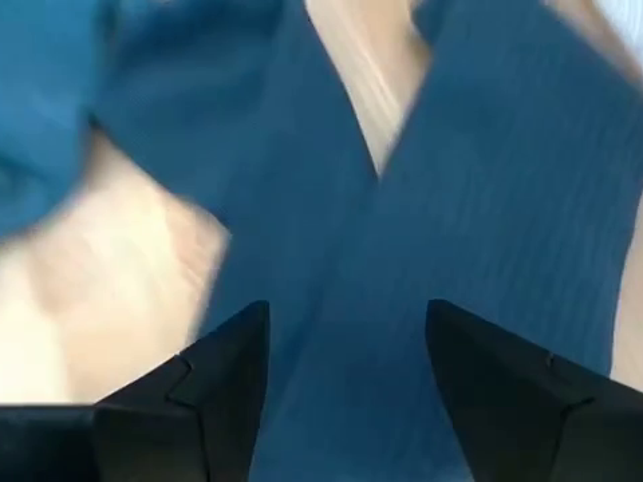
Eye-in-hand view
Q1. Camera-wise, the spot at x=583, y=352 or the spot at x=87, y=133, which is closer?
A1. The spot at x=583, y=352 is nearer.

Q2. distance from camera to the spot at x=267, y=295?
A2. 0.135 metres from the camera.

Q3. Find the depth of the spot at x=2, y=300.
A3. Approximately 0.138 metres.

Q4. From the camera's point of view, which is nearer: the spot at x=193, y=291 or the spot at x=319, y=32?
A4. The spot at x=193, y=291, it seems.

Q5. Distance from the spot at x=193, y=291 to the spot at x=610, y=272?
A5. It's about 0.129 metres.

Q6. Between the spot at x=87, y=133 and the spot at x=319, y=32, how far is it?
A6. roughly 0.093 metres

